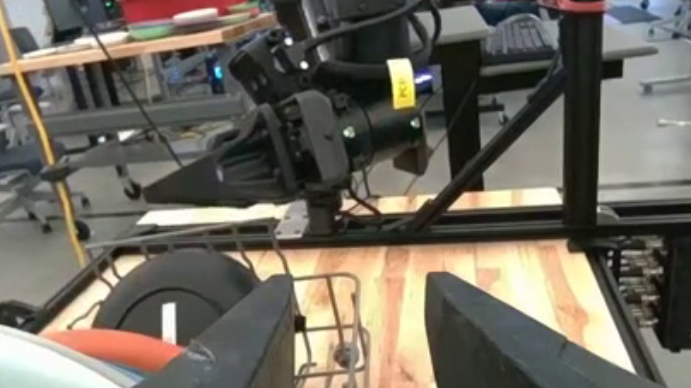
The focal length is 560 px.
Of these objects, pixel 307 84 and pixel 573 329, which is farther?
pixel 573 329

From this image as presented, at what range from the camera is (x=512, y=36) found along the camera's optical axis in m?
1.424

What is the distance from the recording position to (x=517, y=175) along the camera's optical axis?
2.991 meters

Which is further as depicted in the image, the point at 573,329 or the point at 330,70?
the point at 573,329

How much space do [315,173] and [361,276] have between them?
17.70 inches

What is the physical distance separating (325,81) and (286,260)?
483 millimetres

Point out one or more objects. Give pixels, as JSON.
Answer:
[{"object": "rack", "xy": [360, 354]}]

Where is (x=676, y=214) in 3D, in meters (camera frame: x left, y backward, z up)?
(-0.466, -0.810, -0.029)

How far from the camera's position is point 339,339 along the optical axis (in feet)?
2.078

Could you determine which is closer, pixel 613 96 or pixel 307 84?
pixel 307 84

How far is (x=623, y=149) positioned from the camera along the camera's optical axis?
131.97 inches

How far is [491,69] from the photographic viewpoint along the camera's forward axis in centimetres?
127.0

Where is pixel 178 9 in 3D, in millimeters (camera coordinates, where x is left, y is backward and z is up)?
(756, -2472, 835)

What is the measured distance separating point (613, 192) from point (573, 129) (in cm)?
234.2

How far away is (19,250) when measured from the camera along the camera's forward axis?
2737 millimetres

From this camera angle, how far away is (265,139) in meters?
0.348

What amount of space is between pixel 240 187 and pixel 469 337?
0.925 feet

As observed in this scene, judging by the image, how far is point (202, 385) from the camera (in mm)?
62
